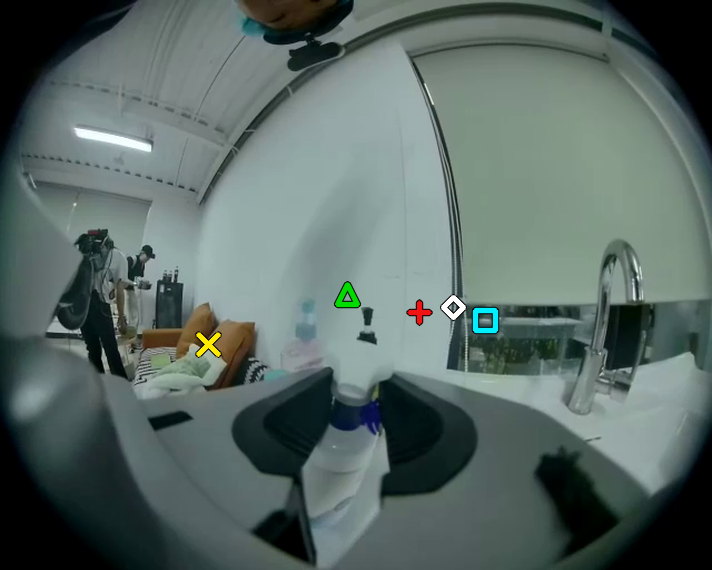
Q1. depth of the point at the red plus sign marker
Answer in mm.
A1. Somewhere near 327 millimetres.

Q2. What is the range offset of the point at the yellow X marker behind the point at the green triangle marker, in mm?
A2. Just about 211 millimetres.

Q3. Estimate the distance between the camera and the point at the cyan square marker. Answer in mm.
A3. About 401 millimetres from the camera.

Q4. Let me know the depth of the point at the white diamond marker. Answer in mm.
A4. The point at the white diamond marker sits about 303 millimetres away.

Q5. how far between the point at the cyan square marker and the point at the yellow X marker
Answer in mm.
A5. My estimate is 1134 millimetres.

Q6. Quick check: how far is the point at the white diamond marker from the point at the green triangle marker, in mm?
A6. 246 millimetres or so.

